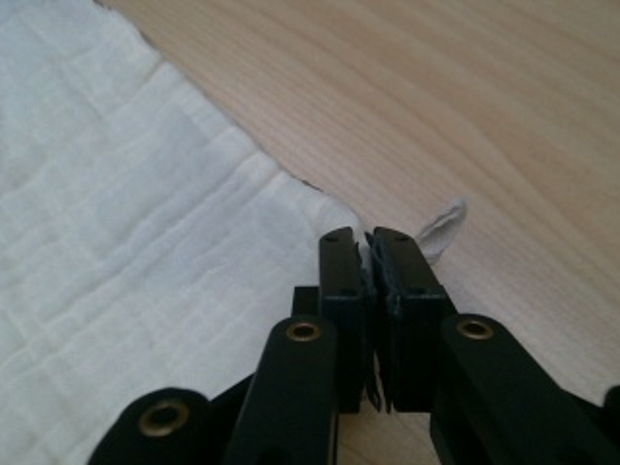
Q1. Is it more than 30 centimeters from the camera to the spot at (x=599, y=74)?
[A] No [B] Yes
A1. A

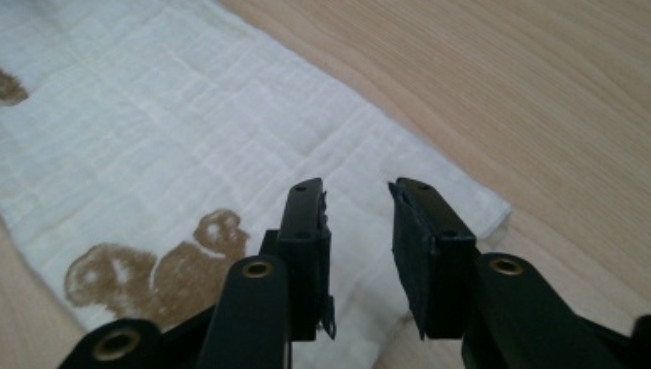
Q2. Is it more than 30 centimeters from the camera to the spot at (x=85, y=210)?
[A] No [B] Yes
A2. A

